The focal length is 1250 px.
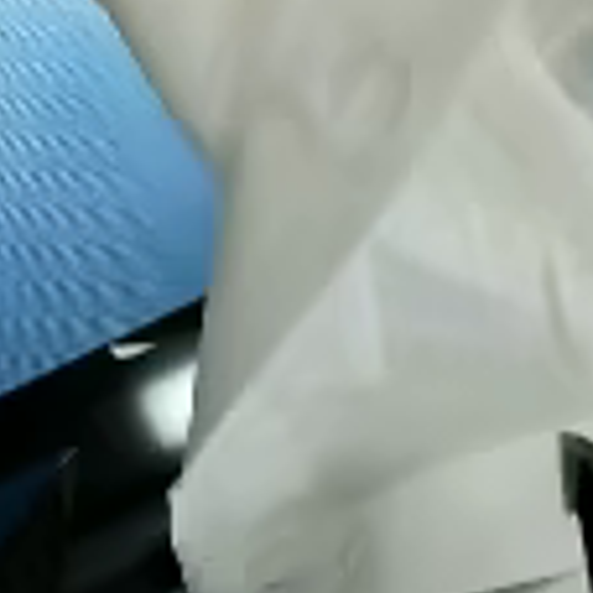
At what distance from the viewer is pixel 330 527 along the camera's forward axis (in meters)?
0.249

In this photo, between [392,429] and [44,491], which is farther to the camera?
[392,429]

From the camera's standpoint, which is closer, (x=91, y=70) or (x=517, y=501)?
(x=91, y=70)

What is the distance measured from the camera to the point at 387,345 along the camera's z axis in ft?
0.769

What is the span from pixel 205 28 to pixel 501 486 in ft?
0.394

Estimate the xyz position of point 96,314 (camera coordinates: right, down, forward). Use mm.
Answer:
(-34, 3, 212)

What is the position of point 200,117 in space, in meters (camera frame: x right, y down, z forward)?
(-0.016, -0.029, 0.202)

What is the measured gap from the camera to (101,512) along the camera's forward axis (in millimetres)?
232

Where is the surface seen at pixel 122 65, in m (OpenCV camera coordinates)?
(-0.027, -0.036, 0.194)

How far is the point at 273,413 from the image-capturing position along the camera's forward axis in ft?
0.761

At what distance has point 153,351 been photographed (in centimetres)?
22.0

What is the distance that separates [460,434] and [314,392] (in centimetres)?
3.6

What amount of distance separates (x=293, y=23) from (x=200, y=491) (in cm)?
9.0

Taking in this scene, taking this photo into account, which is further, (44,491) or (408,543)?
(408,543)

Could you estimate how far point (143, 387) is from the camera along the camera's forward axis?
8.75 inches

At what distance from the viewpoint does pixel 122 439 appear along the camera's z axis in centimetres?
22.6

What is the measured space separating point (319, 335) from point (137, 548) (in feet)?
0.179

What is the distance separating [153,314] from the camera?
216 millimetres

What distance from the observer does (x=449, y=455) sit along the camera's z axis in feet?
0.835

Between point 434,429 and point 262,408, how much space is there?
38mm

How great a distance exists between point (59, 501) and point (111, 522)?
0.088 m
